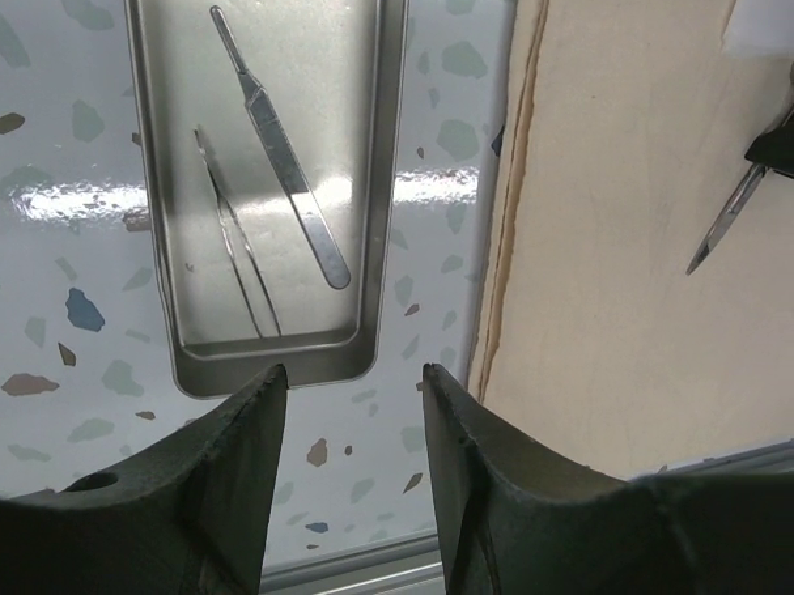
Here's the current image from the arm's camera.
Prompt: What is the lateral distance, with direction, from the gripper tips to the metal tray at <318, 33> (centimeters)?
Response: left by 1.6 centimeters

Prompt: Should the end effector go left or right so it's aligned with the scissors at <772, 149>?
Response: right

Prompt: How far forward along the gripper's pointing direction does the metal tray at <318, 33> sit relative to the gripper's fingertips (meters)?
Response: about 0.118 meters

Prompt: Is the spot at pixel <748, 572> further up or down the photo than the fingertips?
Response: down

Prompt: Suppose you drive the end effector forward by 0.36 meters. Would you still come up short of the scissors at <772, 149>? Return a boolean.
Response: false

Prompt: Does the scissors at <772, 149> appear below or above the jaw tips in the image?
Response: above

